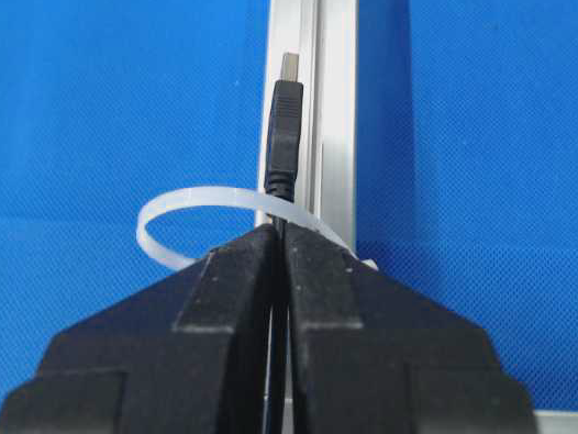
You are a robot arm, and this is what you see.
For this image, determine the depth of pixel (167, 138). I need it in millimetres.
259 millimetres.

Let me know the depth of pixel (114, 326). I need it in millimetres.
82 millimetres.

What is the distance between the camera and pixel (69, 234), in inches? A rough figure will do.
10 inches.

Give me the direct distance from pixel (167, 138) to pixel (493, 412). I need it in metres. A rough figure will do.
0.21 metres.

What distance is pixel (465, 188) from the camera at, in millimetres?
253 millimetres.

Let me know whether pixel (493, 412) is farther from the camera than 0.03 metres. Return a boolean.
True

